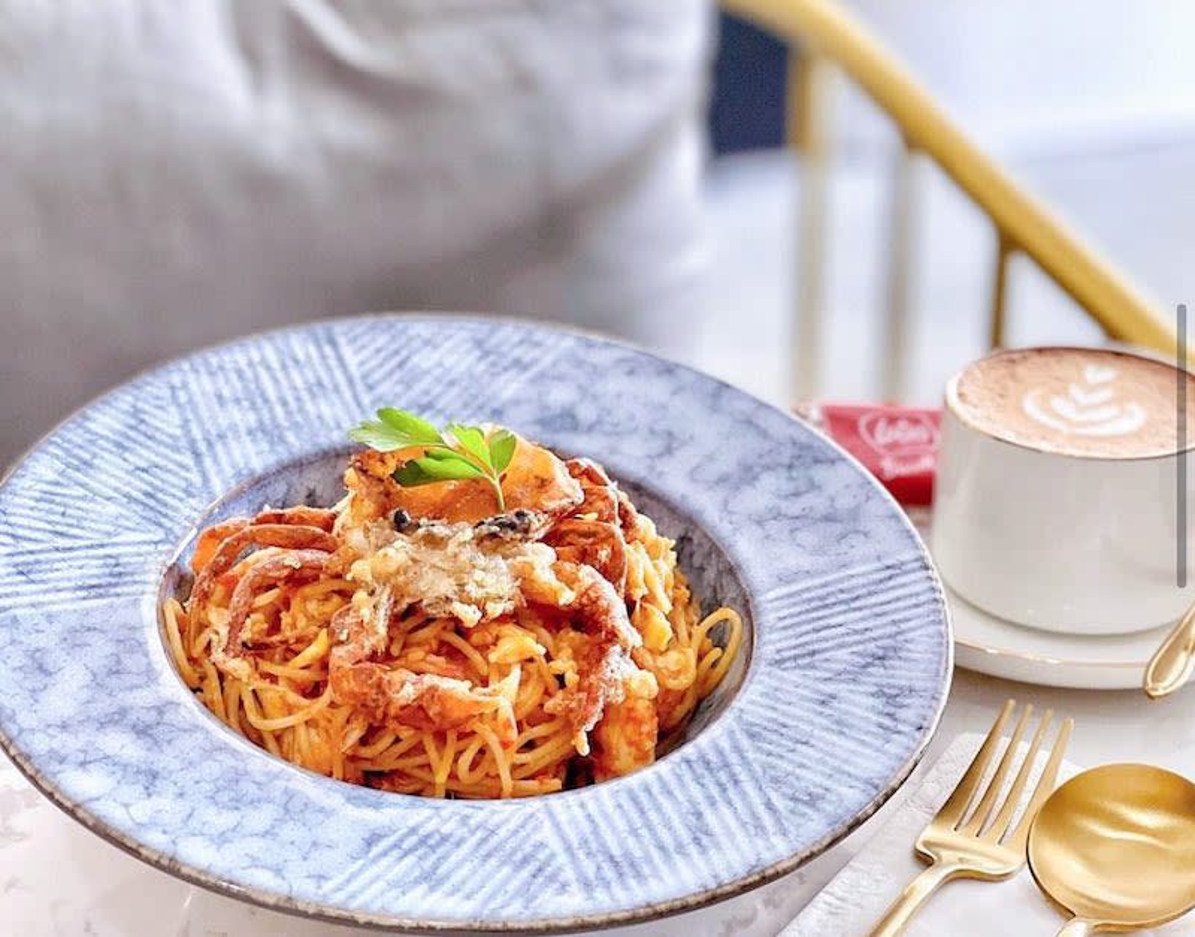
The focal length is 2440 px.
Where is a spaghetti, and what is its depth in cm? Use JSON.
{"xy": [450, 632], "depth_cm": 73.9}
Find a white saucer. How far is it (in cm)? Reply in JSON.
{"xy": [1044, 647], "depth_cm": 78.7}
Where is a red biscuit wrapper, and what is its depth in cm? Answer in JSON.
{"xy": [886, 443], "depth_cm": 88.4}
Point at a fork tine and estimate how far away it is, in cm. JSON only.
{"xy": [1041, 788], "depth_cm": 71.2}
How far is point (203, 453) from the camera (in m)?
0.791
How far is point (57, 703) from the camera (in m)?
0.673
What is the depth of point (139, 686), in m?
0.687
